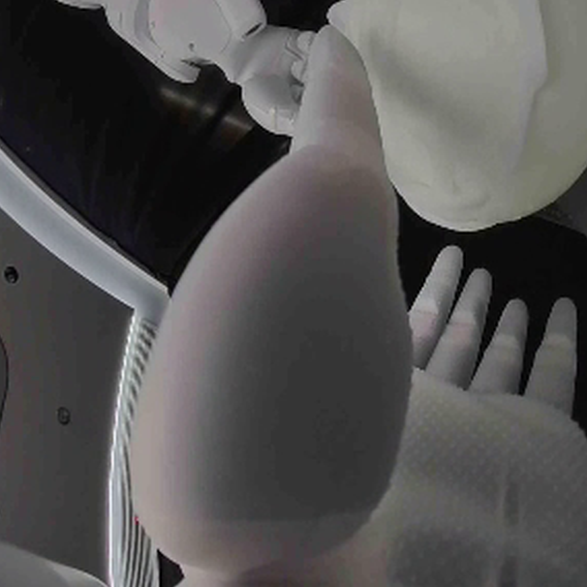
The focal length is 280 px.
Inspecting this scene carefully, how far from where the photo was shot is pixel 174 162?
1204 millimetres

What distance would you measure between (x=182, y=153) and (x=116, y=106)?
346 millimetres

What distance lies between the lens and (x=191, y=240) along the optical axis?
150.8 centimetres

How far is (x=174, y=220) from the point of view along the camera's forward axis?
141.1 centimetres

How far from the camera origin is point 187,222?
1.433 meters

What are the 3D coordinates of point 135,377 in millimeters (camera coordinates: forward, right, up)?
(1378, -828, -367)

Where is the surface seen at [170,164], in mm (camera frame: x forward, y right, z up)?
(1206, -590, 450)

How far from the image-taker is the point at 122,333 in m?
1.380

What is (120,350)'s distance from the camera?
135.2 centimetres

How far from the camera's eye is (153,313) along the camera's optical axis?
1556 millimetres

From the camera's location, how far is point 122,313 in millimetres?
1408

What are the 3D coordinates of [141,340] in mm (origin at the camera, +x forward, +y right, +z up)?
(1466, -833, -224)

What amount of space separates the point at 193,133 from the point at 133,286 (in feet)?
2.552

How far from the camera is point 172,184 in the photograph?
1281 millimetres
